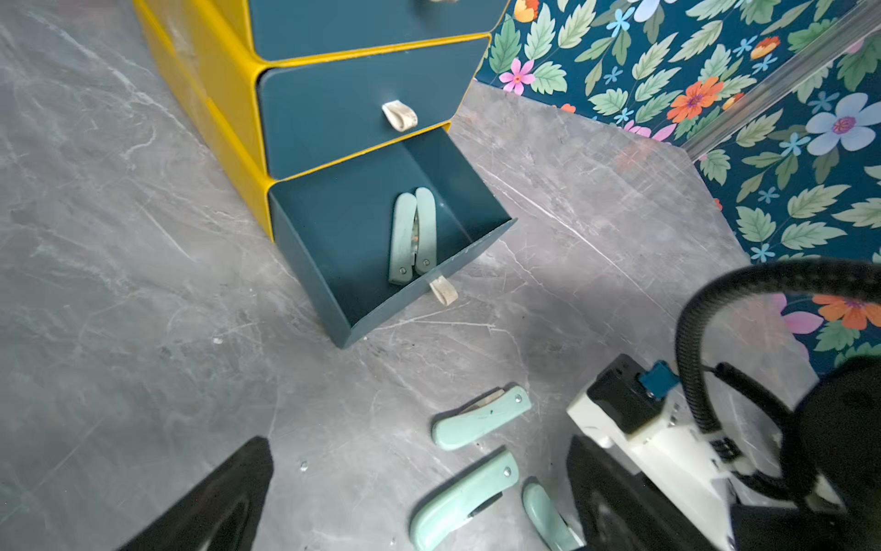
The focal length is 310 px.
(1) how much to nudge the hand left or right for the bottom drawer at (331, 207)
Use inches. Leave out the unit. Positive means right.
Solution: -3.6
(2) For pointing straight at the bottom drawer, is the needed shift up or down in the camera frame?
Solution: up
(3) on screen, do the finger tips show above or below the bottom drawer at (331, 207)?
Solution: below
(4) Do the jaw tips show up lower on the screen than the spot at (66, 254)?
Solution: yes
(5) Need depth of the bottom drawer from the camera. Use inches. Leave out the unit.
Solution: 11.7
